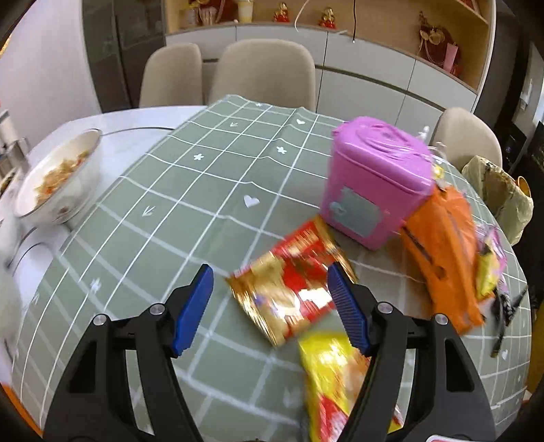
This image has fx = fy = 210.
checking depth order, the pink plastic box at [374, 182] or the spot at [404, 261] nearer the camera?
pink plastic box at [374, 182]

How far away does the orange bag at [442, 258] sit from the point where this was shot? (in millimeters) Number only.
126

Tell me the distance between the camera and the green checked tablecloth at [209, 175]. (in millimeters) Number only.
233

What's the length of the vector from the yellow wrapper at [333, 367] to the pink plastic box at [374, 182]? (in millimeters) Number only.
127

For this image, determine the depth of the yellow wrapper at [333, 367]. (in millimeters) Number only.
107

